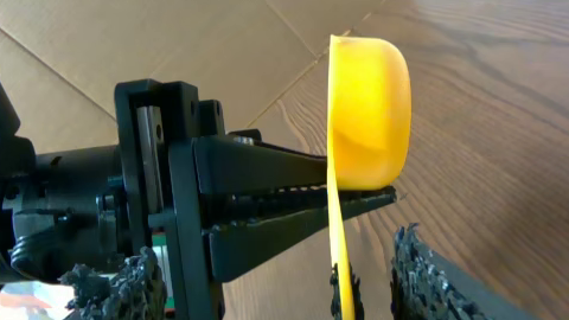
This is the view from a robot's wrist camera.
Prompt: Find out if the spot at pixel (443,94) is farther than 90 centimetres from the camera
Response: no

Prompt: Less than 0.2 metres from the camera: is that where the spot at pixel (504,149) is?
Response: no

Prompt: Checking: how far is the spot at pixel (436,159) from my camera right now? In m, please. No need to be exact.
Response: I'd say 0.41 metres.

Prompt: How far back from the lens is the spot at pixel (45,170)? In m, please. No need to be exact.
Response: Maybe 0.15 metres.

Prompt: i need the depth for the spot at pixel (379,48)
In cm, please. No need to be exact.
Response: The camera is 14 centimetres from the spot at pixel (379,48).

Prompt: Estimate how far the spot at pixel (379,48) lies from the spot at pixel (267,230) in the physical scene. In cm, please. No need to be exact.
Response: Around 8 centimetres, point to point.

